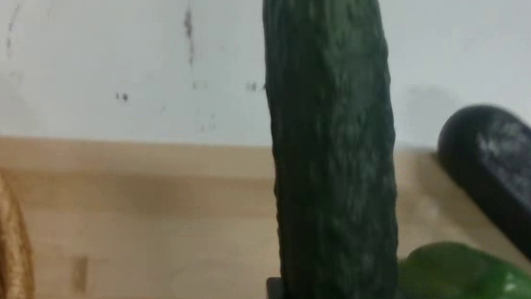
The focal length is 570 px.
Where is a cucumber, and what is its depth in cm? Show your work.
Location: (326, 44)
Opposite edges: (275, 191), (394, 181)
Span in the image = sqrt((394 - 275)^2 + (191 - 181)^2) = 119 px
True span: about 2.9 cm
Depth = focal length * true span / span in the image = 570 * 2.9 / 119 = 13.9 cm
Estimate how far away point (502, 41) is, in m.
0.36
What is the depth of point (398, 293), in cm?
15.4
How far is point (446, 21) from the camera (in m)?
0.36
